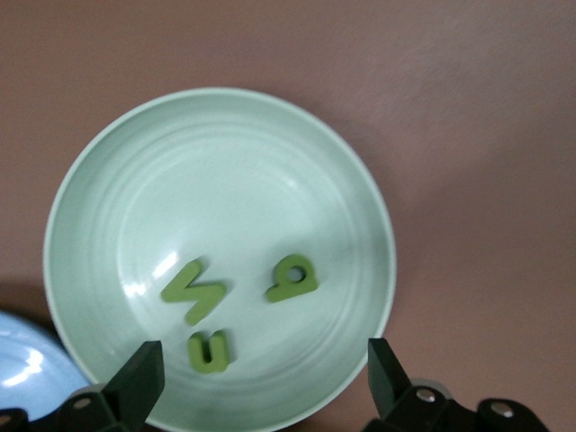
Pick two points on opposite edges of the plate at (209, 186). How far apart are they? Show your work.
Actual span ≈ 19.6 cm
Opposite edges: (44, 259), (394, 259)
Span in the image = 394 − 44 = 350 px
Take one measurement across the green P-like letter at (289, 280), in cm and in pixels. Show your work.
Actual span ≈ 2.4 cm
Opposite edges: (282, 258), (294, 296)
Span in the image = √((294 − 282)² + (296 − 258)²) = 40 px
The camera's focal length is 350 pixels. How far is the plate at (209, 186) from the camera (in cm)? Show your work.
Depth = focal length × actual span / span in the image = 350 × 19.6 / 350 = 19.6 cm
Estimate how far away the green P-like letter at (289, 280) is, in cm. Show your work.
Depth = focal length × actual span / span in the image = 350 × 2.4 / 40 = 21.0 cm
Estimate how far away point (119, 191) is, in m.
0.21
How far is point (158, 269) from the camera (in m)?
0.22
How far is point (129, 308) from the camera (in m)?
0.22
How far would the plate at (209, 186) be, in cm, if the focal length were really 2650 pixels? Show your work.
Depth = focal length × actual span / span in the image = 2650 × 19.6 / 350 = 148.4 cm
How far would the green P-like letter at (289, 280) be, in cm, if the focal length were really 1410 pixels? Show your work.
Depth = focal length × actual span / span in the image = 1410 × 2.4 / 40 = 84.6 cm
